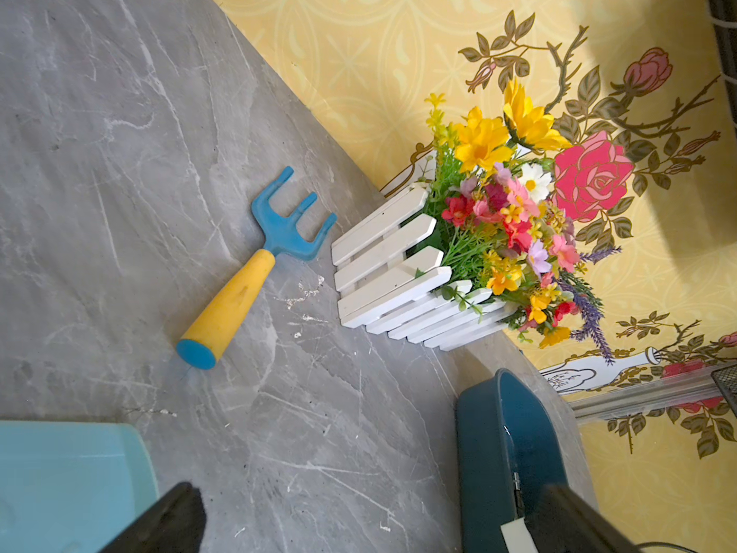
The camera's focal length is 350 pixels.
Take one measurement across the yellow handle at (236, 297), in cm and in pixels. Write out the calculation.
Real size ~ 10.0 cm
Opposite edges: (189, 363), (270, 252)
Size in the image = sqrt((270 - 189)**2 + (363 - 252)**2) = 137 px
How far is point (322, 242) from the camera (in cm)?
36.8
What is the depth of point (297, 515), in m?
0.238
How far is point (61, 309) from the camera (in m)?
0.184
